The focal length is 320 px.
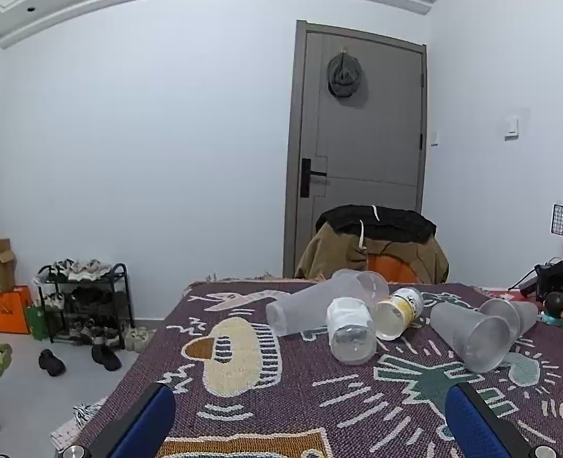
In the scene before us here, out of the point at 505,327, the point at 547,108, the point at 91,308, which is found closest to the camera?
the point at 505,327

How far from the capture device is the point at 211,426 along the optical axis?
0.268 meters

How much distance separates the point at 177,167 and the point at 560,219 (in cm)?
189.6

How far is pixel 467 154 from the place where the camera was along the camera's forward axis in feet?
4.833

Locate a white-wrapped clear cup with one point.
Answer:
[350, 329]

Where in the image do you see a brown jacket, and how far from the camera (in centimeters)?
(370, 246), 128.9 centimeters

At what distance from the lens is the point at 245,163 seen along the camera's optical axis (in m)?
1.891

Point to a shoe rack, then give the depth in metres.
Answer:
[83, 298], 1.708 metres

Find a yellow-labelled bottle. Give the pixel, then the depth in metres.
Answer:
(397, 311), 0.452 metres

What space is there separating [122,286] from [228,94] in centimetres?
135.2

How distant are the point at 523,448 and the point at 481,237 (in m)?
1.568

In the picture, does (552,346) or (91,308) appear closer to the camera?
(552,346)

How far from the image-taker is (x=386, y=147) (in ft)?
6.344

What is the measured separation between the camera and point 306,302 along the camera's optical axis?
0.490 metres

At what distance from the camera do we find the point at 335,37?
1804 mm

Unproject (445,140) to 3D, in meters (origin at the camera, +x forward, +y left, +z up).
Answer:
(1.693, -0.953, 0.570)

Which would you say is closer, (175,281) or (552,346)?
(552,346)

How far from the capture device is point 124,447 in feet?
0.208

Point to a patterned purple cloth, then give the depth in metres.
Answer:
[358, 423], 0.275 metres

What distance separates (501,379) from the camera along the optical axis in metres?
0.331

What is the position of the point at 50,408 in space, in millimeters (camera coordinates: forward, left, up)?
(1087, 1170, -790)

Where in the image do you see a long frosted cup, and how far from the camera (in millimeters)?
[311, 304], 489 millimeters

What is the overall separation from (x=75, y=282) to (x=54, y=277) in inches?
6.46
